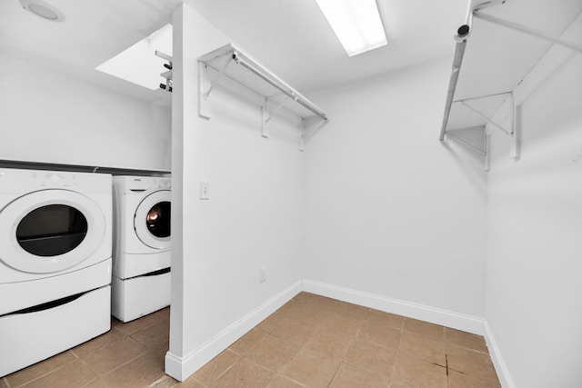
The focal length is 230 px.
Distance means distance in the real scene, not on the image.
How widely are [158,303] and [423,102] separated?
3.04 m

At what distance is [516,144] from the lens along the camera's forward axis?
49.7 inches

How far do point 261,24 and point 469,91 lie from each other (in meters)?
1.38

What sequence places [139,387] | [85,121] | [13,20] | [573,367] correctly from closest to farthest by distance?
1. [573,367]
2. [139,387]
3. [13,20]
4. [85,121]

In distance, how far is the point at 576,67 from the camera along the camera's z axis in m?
0.82

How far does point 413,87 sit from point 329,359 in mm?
2317

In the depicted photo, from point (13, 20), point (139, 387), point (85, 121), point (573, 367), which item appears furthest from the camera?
point (85, 121)

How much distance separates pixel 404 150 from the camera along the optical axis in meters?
2.18

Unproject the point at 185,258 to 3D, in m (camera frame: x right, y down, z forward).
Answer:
(-0.63, 0.39, 1.41)

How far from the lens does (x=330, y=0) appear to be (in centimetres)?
142

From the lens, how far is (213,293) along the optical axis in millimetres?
1605

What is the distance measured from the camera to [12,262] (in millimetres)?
1423

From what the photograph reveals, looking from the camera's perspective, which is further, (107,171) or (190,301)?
(107,171)

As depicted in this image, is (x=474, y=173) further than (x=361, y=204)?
No

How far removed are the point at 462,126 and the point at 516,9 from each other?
143 cm

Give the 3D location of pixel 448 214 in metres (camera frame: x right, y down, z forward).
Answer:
(1.34, 0.18, 2.00)

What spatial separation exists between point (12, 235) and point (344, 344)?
7.50 feet

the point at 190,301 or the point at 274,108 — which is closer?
the point at 190,301

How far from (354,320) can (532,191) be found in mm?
1591

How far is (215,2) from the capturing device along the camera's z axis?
1438 millimetres

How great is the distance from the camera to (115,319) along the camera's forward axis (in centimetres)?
204

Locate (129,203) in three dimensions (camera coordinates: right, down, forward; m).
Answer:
(-1.39, 0.09, 2.02)

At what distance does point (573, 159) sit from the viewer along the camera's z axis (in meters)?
0.83
